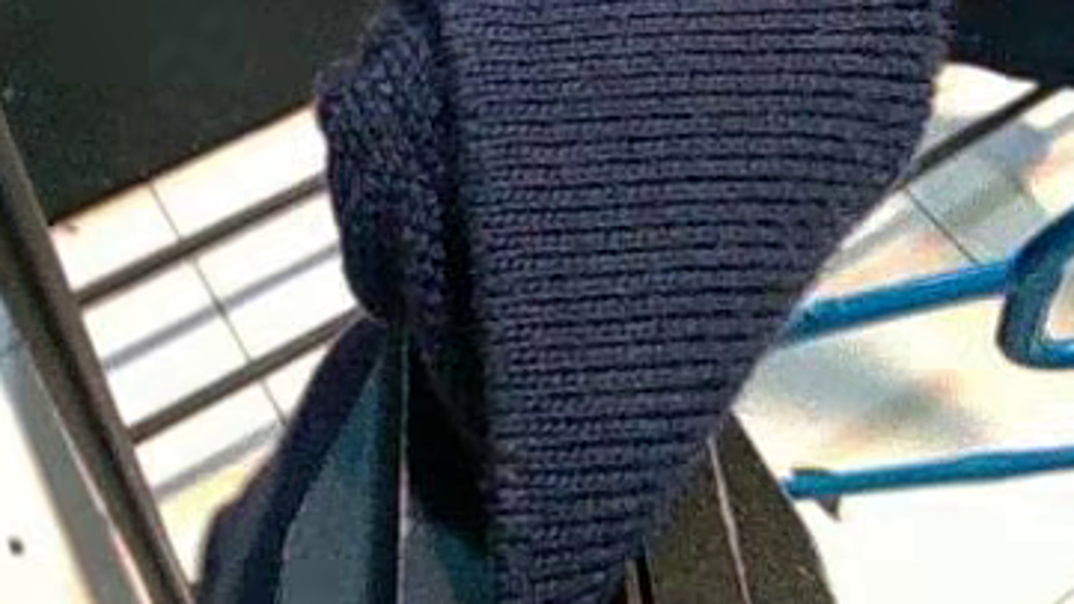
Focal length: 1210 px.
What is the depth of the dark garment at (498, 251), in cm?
7.8
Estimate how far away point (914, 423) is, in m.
0.924
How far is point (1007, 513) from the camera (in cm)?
88.5
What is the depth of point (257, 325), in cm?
94.5
